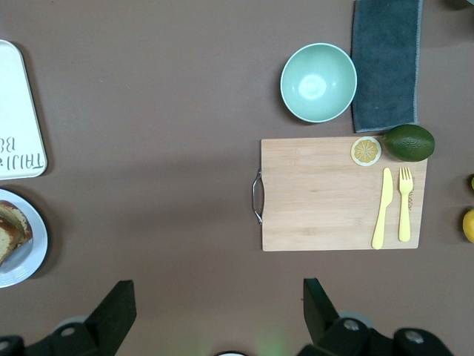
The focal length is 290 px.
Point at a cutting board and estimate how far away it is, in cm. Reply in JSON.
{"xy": [321, 203], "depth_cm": 58.6}
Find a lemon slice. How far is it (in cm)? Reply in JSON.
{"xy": [366, 151], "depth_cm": 55.9}
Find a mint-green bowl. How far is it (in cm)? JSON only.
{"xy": [318, 83], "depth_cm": 53.9}
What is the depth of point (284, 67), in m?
0.542
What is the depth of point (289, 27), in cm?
52.8
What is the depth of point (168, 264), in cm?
63.1
